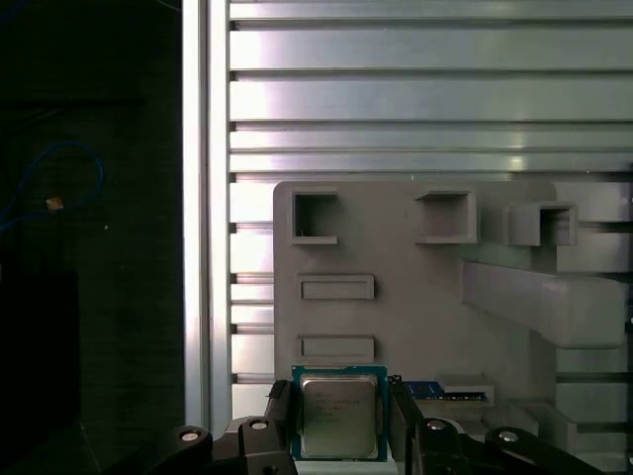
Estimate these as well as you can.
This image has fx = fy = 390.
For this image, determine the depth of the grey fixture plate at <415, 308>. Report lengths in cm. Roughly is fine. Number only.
30
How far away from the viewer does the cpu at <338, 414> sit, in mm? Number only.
141
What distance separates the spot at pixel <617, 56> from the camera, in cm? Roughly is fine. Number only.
30
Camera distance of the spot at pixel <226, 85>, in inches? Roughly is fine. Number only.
12
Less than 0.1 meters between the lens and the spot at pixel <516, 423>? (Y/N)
N
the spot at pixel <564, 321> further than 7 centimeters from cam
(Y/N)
Y
